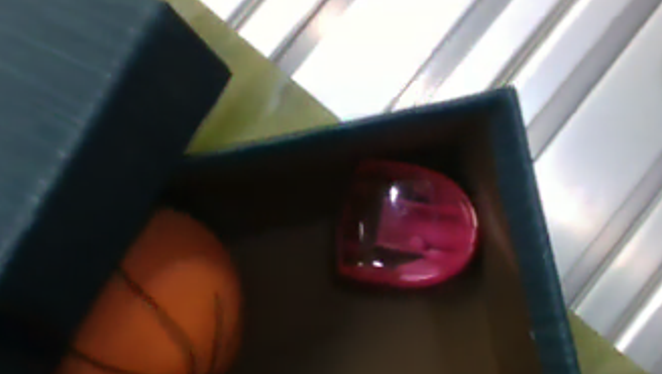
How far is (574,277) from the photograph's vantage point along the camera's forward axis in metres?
0.295

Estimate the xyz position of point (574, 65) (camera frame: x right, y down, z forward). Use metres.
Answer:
(0.080, -0.040, 0.306)

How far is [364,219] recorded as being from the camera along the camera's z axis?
0.880ft

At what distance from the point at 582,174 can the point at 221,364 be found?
137 mm

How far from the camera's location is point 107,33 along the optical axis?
0.188m

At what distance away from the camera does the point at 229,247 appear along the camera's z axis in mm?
281

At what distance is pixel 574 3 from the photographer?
30.9 cm

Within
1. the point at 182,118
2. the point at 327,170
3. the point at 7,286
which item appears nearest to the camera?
the point at 7,286

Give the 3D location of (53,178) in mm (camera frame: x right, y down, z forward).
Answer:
(-55, -2, 180)

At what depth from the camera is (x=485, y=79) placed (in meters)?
0.302

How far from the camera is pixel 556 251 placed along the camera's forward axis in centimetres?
29.6

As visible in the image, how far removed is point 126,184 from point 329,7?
12.9cm

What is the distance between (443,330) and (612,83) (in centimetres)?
10.1

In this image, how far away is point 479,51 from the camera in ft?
0.997

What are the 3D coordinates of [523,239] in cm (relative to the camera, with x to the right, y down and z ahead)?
(5.0, 1.4, 23.6)

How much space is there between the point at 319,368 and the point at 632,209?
115mm

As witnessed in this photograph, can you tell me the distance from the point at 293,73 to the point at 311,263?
0.062 m

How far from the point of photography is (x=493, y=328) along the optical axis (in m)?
0.278

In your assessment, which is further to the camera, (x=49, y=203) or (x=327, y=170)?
(x=327, y=170)

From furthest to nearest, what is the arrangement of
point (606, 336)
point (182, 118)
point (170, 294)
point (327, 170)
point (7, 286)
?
1. point (606, 336)
2. point (327, 170)
3. point (170, 294)
4. point (182, 118)
5. point (7, 286)

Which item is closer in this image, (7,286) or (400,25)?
(7,286)

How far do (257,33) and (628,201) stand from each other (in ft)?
0.436

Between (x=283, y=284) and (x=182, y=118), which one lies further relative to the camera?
(x=283, y=284)
